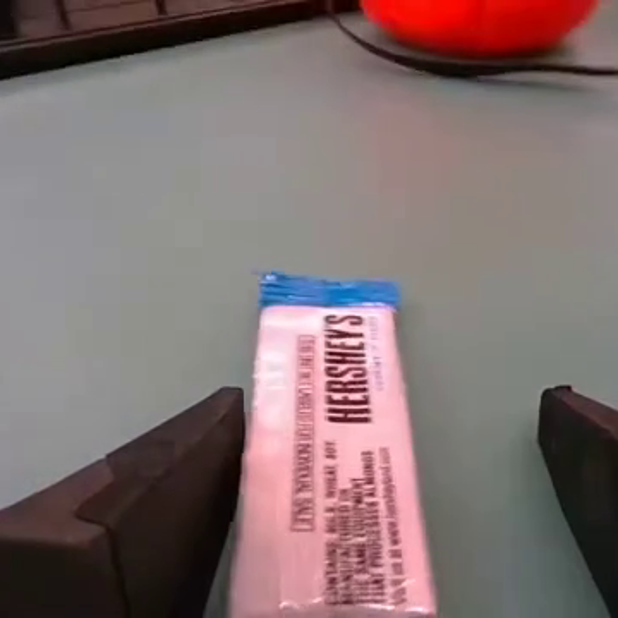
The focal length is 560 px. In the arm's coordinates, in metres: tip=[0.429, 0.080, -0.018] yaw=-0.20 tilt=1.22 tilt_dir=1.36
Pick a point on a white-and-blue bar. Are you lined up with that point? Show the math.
White-and-blue bar: pixel (337, 448)
Going straight down, the gripper lands at: (396, 411)
Gap right in the picture: about -0.012 m
Gap up in the picture: about -0.014 m
Picture right, in the arm's axes = (cos(yaw), sin(yaw)) = (cos(-0.20), sin(-0.20)) = (0.980, -0.199)
Picture up, in the arm's axes = (-sin(yaw), cos(yaw)) = (0.199, 0.980)
Move = gap right * picture right + gap up * picture up = -0.012 * (0.980, -0.199) + (-0.014) * (0.199, 0.980) = (-0.015, -0.011) m
New position = tip + move = (0.429, 0.080) + (-0.015, -0.011) = (0.414, 0.069) m
Length of the move = sqrt((-0.015)^2 + (-0.011)^2) = 0.019 m
Lined up (within 0.02 m)? 0.019 < 0.02, so yes
